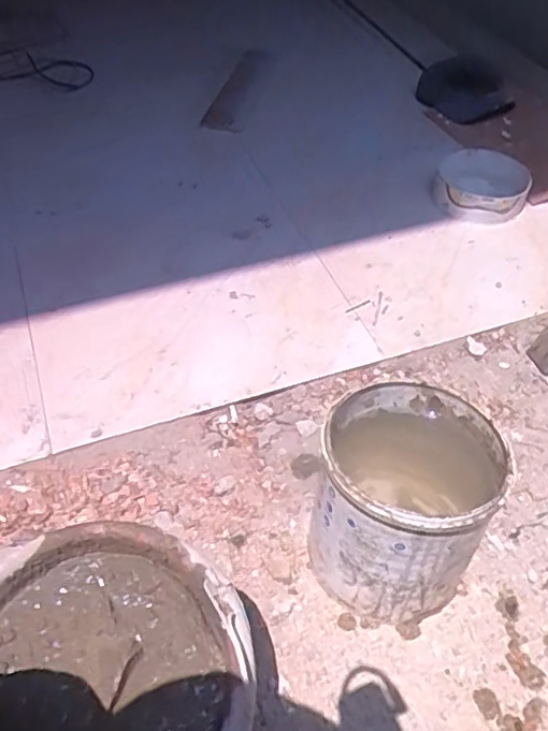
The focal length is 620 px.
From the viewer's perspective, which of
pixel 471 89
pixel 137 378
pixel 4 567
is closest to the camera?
pixel 4 567

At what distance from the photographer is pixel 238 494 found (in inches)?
30.62

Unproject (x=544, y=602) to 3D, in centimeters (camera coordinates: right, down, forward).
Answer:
(29.1, 25.6, 66.4)

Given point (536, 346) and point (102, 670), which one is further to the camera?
point (536, 346)

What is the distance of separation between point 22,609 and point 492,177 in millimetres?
1064

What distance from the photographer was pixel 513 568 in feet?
2.27

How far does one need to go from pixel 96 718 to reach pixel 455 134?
1229 mm

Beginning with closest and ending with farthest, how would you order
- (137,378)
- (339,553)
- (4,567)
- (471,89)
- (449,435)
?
(4,567) < (339,553) < (449,435) < (137,378) < (471,89)

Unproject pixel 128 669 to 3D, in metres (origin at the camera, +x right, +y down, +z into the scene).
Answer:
(-0.116, 0.242, 0.492)

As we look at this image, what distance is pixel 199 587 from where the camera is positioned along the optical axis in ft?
1.71

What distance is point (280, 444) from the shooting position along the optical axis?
2.740 feet

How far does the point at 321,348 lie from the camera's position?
3.040 ft

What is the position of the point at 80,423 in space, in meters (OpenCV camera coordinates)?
(-0.262, 0.078, 0.834)

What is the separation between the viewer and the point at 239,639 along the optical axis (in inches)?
19.00

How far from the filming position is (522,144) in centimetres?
123.6

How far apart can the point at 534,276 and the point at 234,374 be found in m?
0.54

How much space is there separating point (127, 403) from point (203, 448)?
0.418ft

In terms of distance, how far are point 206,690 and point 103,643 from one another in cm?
9.4

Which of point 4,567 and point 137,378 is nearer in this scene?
point 4,567

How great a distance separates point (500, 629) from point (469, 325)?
0.47 meters

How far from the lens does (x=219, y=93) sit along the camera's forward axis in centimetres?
135.1

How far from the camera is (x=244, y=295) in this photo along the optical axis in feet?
3.23

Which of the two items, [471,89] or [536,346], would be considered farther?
[471,89]
